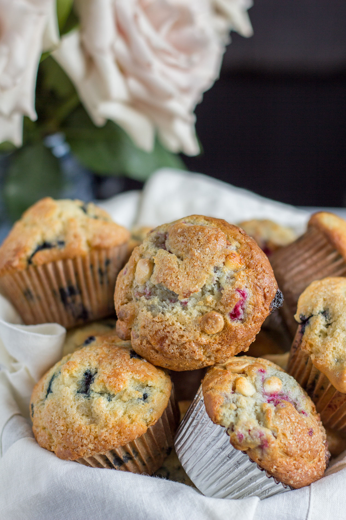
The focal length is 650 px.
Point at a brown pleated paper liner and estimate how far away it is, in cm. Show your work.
Position in the image: (142, 446)
Edge pixels: (85, 465), (178, 423)
Apparent size = √((178 - 85)² + (465 - 423)²) = 102 px
Physical size ≈ 4.5 cm
Distance from the camera = focal length × physical size / apparent size = 650 × 4.5 / 102 = 28.7 cm
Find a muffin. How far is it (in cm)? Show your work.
Position in the image: (195, 293)
Edge pixels: (119, 335), (263, 254)
Apparent size = √((263 - 119)² + (335 - 254)²) = 165 px
Physical size ≈ 6.9 cm
Distance from the camera = focal length × physical size / apparent size = 650 × 6.9 / 165 = 27.2 cm
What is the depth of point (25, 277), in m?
0.33
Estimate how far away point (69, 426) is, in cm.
27.3
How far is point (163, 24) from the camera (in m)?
0.40
